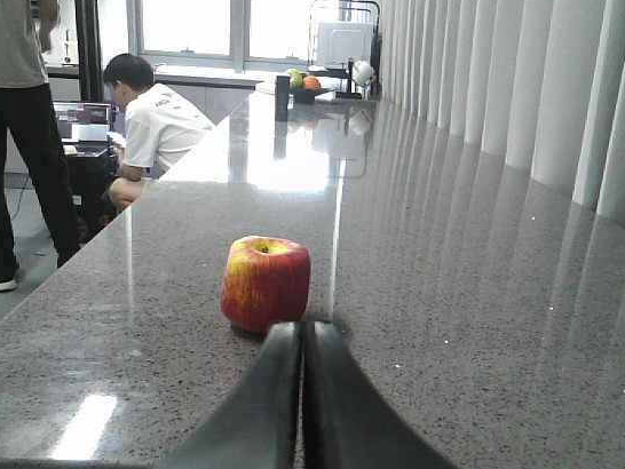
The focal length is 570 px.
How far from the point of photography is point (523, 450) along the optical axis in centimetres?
32.4

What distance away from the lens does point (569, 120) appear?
3.124 feet

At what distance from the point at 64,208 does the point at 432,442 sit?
2545 millimetres

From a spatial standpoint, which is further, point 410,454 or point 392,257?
point 392,257

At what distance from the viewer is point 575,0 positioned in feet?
2.96

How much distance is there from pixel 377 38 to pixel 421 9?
109.3 cm

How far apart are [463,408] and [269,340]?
27.9 cm

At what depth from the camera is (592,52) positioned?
0.89 m

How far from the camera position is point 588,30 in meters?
0.89

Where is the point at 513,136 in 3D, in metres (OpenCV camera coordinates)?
(0.422, -0.207, 1.195)

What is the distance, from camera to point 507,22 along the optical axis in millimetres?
1197

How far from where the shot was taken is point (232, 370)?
381 mm

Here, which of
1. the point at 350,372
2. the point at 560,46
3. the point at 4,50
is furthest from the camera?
the point at 4,50

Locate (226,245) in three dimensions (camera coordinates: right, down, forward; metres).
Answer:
(-0.096, 0.012, 0.622)

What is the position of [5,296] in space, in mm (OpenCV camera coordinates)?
(-1336, 271, 2463)

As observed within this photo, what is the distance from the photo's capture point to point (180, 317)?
1.468 feet

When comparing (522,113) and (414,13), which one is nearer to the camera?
(522,113)

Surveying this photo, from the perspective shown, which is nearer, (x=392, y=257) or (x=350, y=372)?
(x=350, y=372)

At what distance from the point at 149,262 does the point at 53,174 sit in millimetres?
2173

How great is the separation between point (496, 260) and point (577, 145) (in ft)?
1.45

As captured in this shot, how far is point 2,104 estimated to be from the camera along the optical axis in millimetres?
2236

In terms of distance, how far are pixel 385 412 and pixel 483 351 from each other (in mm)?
365

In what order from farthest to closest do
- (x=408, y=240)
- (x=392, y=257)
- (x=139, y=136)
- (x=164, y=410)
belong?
(x=139, y=136)
(x=408, y=240)
(x=392, y=257)
(x=164, y=410)
